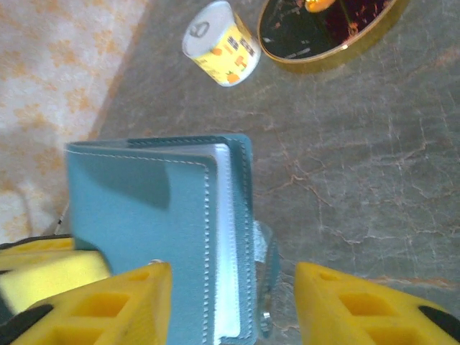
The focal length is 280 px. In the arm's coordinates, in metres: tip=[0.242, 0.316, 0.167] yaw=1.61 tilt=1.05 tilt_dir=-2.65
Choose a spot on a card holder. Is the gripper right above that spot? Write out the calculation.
Card holder: pixel (144, 223)
Where the gripper would land: (360, 289)
Gap right in the image ≈ -0.036 m
Gap up in the image ≈ 0.021 m
Image right, in the arm's axes = (cos(yaw), sin(yaw)) = (cos(1.61), sin(1.61)) = (-0.039, 0.999)
Image up, in the arm's axes = (-sin(yaw), cos(yaw)) = (-0.999, -0.039)
Move = gap right × image right + gap up × image up = -0.036 × (-0.039, 0.999) + 0.021 × (-0.999, -0.039) = (-0.020, -0.037) m
New position = tip + move = (0.242, 0.316) + (-0.020, -0.037) = (0.222, 0.279) m
Length of the move = √((-0.020)² + (-0.037)²) = 0.042 m
Lined up (within 0.02 m)? 0.042 ≥ 0.02, so no
